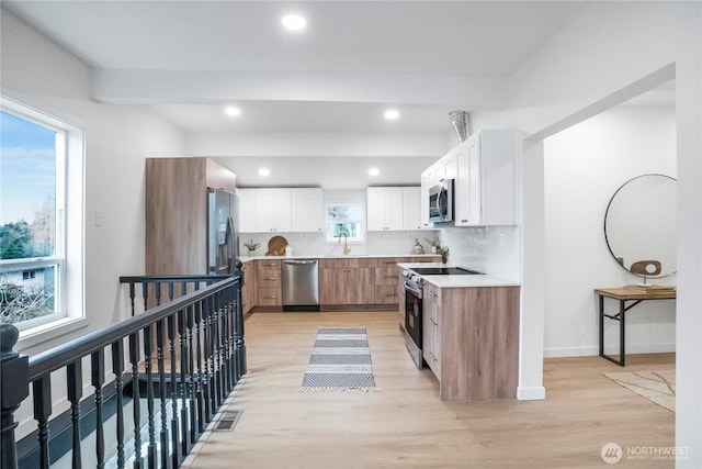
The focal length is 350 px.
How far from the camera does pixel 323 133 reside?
474 cm

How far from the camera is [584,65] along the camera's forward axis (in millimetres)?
2137

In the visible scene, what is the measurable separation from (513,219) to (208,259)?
2.95 meters

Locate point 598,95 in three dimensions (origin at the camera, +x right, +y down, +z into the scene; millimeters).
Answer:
(1413, -796, 2016)

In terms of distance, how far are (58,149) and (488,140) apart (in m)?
3.43

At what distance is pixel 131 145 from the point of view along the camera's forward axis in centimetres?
350

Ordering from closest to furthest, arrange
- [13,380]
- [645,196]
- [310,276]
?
[13,380] → [645,196] → [310,276]

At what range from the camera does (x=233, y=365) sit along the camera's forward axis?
302 cm

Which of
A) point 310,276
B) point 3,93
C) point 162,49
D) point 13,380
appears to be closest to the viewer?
point 13,380

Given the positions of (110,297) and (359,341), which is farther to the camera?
(359,341)

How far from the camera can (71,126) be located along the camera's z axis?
2738 millimetres

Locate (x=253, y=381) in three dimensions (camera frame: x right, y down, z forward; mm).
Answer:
(-848, 1285, 3084)

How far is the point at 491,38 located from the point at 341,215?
14.9ft

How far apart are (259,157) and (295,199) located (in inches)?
50.4

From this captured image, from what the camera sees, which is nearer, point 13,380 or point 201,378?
point 13,380

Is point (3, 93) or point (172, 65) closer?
point (3, 93)

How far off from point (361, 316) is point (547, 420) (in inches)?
132

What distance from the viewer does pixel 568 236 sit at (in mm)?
3715

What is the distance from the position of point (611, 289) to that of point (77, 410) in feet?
14.4

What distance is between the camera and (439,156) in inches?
194

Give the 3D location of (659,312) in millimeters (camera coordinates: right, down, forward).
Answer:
(3271, 825, 3738)

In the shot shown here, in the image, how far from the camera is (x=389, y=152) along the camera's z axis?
191 inches

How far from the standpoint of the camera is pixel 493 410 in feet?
8.54
